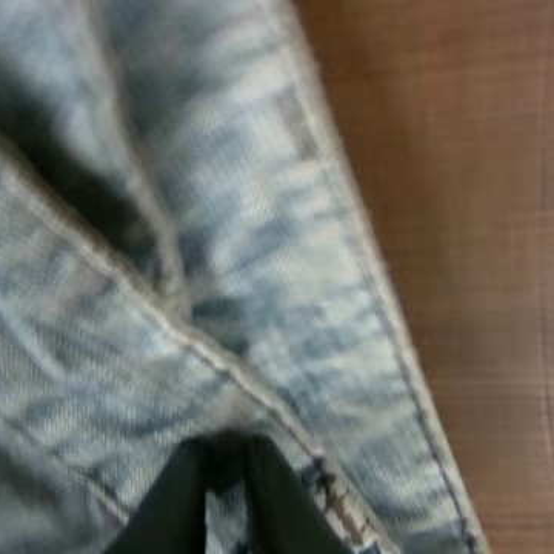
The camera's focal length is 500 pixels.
Should the TCP slide left or right to align with the stitched denim?
Answer:
left
Vertically, in the gripper's view, how far is the stitched denim from the jaws' center line?
Answer:
2.2 centimeters up
